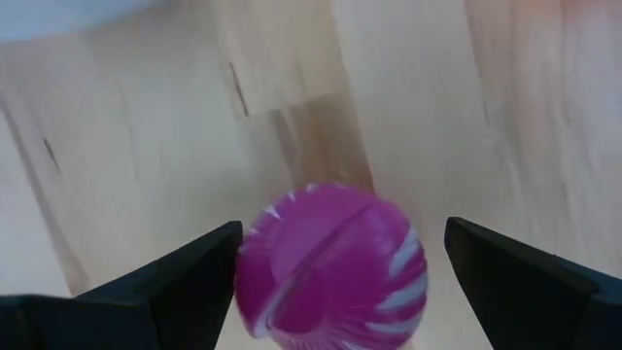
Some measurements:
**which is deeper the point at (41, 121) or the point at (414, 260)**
point at (41, 121)

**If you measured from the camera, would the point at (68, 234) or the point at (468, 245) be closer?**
point at (468, 245)

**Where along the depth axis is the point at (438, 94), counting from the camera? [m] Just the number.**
0.11

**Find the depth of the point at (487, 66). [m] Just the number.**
0.11

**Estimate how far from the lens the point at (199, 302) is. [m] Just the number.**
0.08

